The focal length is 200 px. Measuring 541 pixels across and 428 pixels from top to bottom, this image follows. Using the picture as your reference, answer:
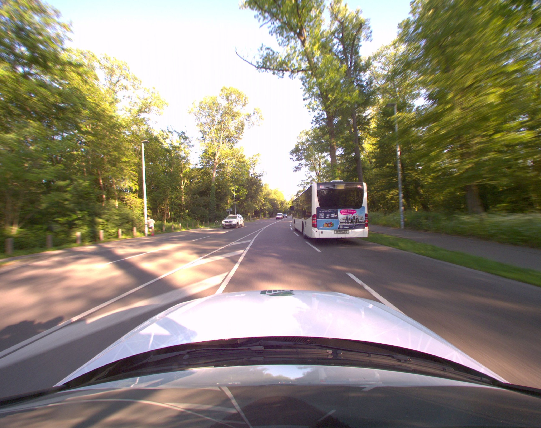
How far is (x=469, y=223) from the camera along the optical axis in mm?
9039

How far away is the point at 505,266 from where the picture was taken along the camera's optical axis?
4.96 m

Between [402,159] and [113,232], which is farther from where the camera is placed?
[113,232]

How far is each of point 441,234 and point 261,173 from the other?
62706 millimetres

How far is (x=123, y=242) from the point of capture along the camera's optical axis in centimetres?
1395

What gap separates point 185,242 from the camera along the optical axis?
39.3 feet

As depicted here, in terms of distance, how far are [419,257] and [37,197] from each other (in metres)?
21.4

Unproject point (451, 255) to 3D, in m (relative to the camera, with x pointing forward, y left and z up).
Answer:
(5.97, -5.24, -1.23)

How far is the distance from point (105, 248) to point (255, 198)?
55.2 m

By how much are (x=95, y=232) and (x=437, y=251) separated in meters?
19.9

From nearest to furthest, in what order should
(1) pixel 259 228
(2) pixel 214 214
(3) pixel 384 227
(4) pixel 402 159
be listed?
1. (4) pixel 402 159
2. (3) pixel 384 227
3. (1) pixel 259 228
4. (2) pixel 214 214

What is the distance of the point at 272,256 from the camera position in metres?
7.50

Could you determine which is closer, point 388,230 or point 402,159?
point 402,159

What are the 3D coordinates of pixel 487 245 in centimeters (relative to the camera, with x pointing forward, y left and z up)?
(747, -787, -118)

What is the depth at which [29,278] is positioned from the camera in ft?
18.1

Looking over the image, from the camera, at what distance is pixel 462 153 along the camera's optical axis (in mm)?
9922

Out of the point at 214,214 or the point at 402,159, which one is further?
the point at 214,214

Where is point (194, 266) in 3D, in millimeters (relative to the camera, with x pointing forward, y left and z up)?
(6223, 2444, -1621)

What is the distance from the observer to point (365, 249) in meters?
8.32

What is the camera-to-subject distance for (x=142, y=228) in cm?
2073

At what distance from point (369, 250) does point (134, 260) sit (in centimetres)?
889

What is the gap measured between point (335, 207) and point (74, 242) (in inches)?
664

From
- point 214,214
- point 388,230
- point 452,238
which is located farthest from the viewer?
point 214,214
